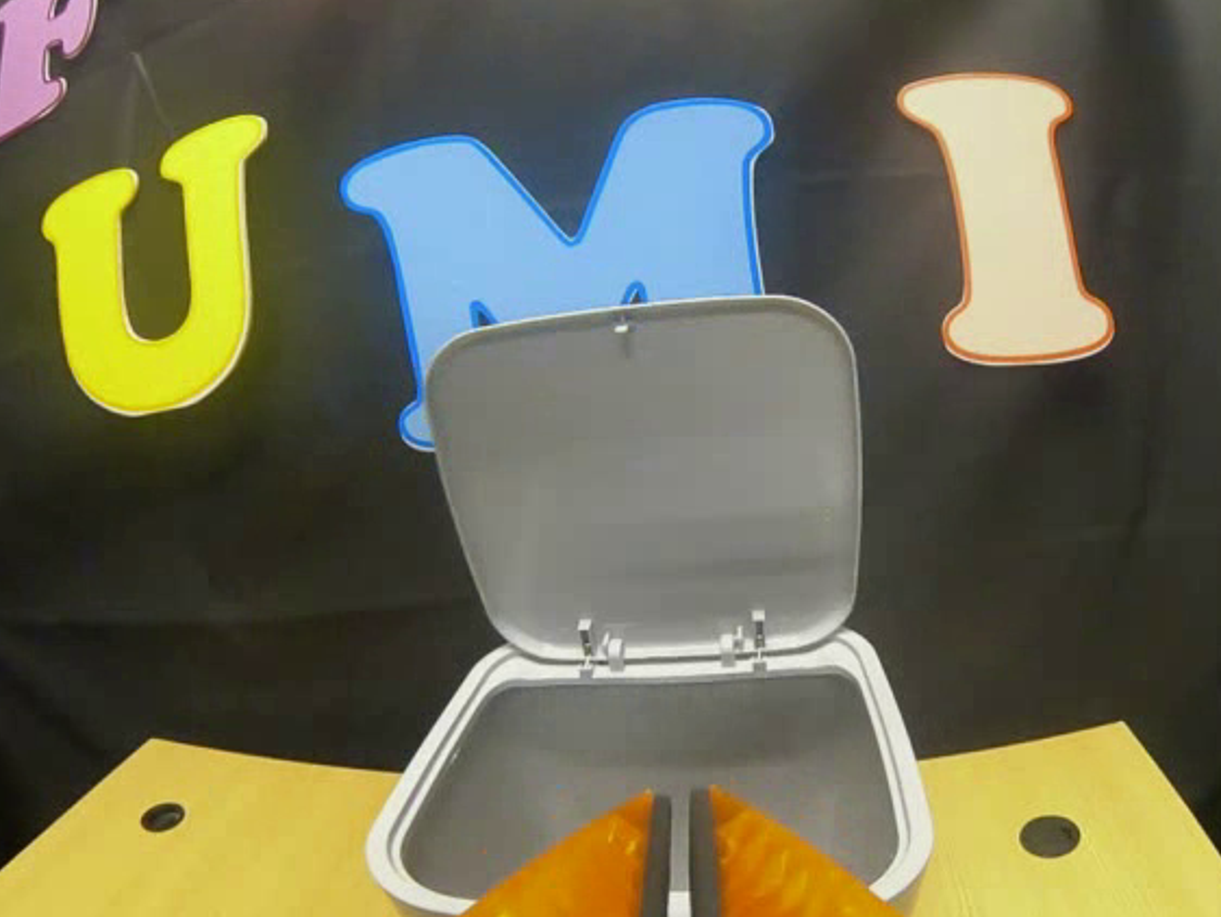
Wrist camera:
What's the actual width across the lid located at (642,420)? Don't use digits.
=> One hundred ninety-one millimetres.
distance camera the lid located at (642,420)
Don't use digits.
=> Three hundred millimetres.
